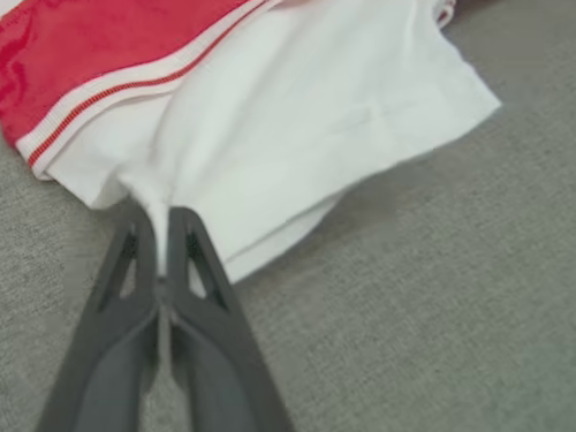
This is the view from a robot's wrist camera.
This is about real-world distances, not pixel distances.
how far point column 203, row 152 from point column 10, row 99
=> 9.4 centimetres.
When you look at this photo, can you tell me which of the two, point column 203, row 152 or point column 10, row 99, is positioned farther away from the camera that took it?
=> Point column 10, row 99.
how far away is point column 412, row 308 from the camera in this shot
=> 19.0 centimetres.
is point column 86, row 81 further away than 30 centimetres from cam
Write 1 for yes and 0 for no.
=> 0
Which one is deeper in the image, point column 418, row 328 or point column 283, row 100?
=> Point column 418, row 328.
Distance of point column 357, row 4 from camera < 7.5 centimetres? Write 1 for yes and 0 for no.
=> 0
